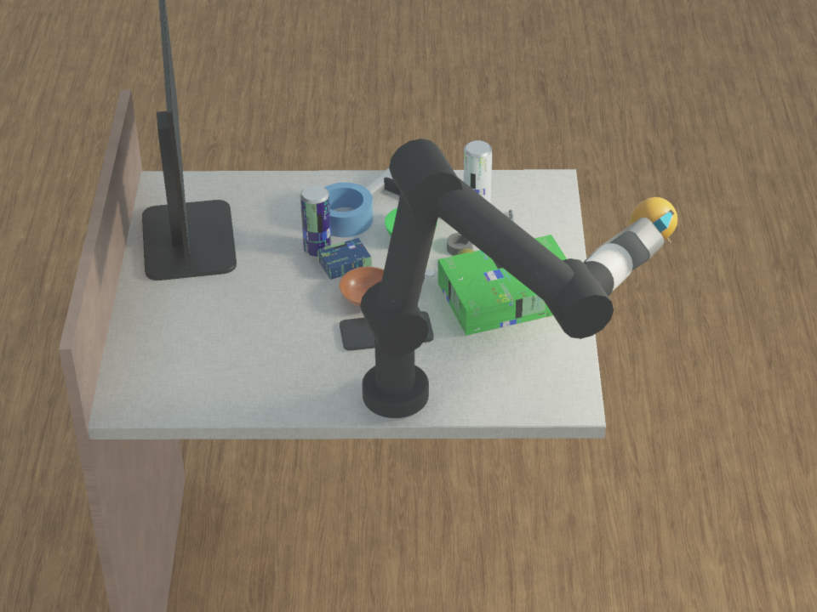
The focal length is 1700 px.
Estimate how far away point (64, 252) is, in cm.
462.3
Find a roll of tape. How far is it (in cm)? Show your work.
Location: (351, 200)
Opposite edges: (330, 211), (372, 205)
Size in the image = sqrt((372 - 330)^2 + (211 - 205)^2) = 42 px
Physical size ≈ 7.9 cm
Depth = focal length * physical size / size in the image = 1700 * 7.9 / 42 = 319.8 cm
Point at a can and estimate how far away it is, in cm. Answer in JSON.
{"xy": [478, 167], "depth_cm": 320.0}
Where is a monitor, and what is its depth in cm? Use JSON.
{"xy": [201, 215], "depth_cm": 325.4}
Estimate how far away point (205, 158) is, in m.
4.947
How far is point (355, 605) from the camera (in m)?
3.694
